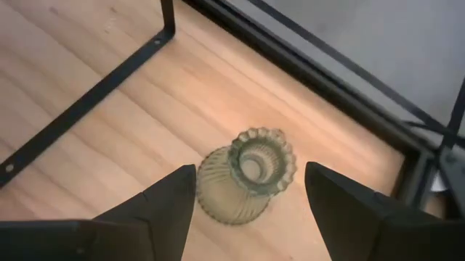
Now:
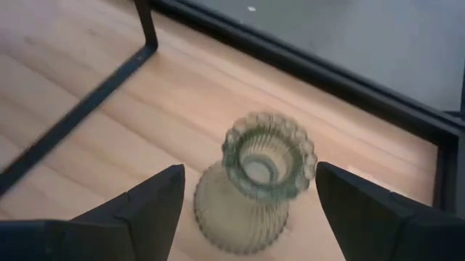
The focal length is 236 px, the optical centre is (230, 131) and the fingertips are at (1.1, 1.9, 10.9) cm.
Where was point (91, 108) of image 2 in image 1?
[112, 86]
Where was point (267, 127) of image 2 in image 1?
[263, 139]
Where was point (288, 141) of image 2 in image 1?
[277, 152]
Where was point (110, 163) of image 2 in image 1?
[127, 139]
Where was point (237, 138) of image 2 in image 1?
[241, 145]
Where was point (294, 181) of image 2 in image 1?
[277, 183]
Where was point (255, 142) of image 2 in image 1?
[253, 146]
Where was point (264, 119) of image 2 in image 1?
[262, 134]
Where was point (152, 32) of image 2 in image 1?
[171, 17]
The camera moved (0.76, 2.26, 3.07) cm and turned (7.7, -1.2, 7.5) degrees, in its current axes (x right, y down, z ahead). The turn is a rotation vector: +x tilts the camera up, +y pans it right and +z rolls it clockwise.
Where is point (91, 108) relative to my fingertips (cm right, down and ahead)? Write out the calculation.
In image 1: (112, 86)
Lens distortion: small
With the camera's turn undone = (112, 86) rotated by (-7.7, 1.2, -7.5) degrees = (117, 133)
Shift in x = 117 - 91 = 26 px
Pixels from centre = 117 - 230 = -113 px
Depth = (focal length * move right - pixels from centre * move ahead) / shift = (236 * 0.76 - (-113) * 3.07) / 26 = (179.36 - (-346.91)) / 26 = 526.27 / 26 = 20.2 cm
Right of the camera = (x - centre x) * depth / focal length = (91 - 230) * 20.2 / 236 = -11.9 cm
Down from the camera = (y - centre y) * depth / focal length = (108 - 131) * 20.2 / 236 = -2.0 cm
From the fingertips = (right, down, depth) - fingertips = (-11.9, -2.0, 20.2) - (1.1, 1.9, 10.9) = (-13.0, -3.9, 9.3) cm
Would the fingertips close on that exact spot? no
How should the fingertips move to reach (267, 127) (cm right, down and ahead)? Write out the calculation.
In image 1: (263, 139)
Lens distortion: small
With the camera's turn undone = (263, 139) rotated by (-7.7, 1.2, -7.5) degrees = (271, 166)
Shift in y = 166 - 127 = 39 px
Pixels from centre = 166 - 131 = 35 px
Depth = (focal length * move down - pixels from centre * move ahead) / shift = (236 * 2.26 - 35 * 3.07) / 39 = (533.36 - 107.45) / 39 = 425.91 / 39 = 10.9 cm
Right of the camera = (x - centre x) * depth / focal length = (267 - 230) * 10.9 / 236 = 1.7 cm
Down from the camera = (y - centre y) * depth / focal length = (127 - 131) * 10.9 / 236 = -0.2 cm
From the fingertips = (right, down, depth) - fingertips = (1.7, -0.2, 10.9) - (1.1, 1.9, 10.9) = (0.6, -2.1, 0.0) cm
Would the fingertips close on that exact spot? no
